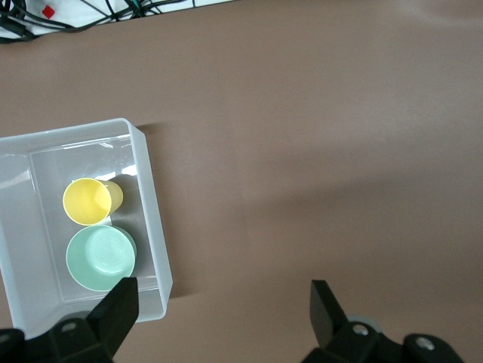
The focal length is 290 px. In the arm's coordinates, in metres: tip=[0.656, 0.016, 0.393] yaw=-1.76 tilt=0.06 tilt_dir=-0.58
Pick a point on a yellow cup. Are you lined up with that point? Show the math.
Yellow cup: pixel (91, 200)
Going straight down, the gripper lands at: (234, 211)
Offset right in the picture ≈ -0.254 m
Offset up in the picture ≈ 0.029 m
Picture right, in the arm's axes = (cos(yaw), sin(yaw)) = (cos(-1.76), sin(-1.76)) = (-0.188, -0.982)
Picture up, in the arm's axes = (-sin(yaw), cos(yaw)) = (0.982, -0.188)
Move = offset right · picture right + offset up · picture up = -0.254 · (-0.188, -0.982) + 0.029 · (0.982, -0.188) = (0.076, 0.244) m
Goal = tip + move = (0.656, 0.016) + (0.076, 0.244) = (0.732, 0.260) m
Length of the move = √(0.076² + 0.244²) = 0.256 m
Lined up (within 0.02 m)? 0.256 ≥ 0.02, so no
